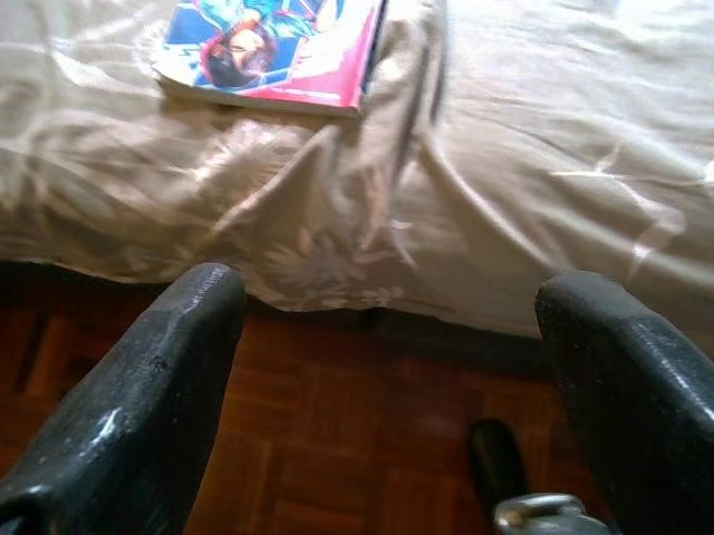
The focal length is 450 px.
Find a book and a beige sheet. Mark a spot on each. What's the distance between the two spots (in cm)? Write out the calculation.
Book: at (269, 55), depth ≈ 32.3 cm
Beige sheet: at (531, 144), depth ≈ 30.0 cm
Difference across the image ≈ 19.3 cm
Depth difference = 32.3 - 30.0 = 2.3 cm
Straight-line distance = √(difference across the image² + depth difference²) = √(19.3² + 2.3²) = 19.4 cm
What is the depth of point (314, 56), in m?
0.319
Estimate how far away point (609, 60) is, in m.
0.315
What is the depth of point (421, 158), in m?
0.304
